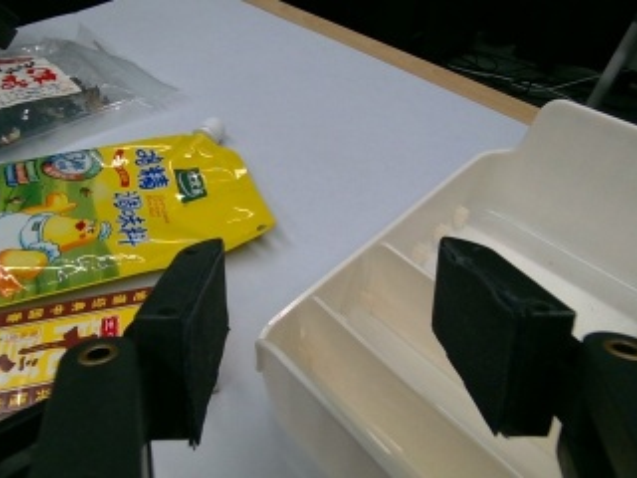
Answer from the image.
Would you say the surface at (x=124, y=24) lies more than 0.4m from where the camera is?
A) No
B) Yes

B) Yes

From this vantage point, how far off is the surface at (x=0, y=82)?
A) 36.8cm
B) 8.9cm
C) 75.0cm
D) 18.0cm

A) 36.8cm

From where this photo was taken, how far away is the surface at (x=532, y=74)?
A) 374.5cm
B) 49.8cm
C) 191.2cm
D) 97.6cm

C) 191.2cm

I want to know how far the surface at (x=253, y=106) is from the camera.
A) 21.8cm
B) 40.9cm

B) 40.9cm

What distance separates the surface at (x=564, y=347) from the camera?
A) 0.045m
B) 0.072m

B) 0.072m

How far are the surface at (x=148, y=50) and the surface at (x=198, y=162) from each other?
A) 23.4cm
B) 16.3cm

A) 23.4cm

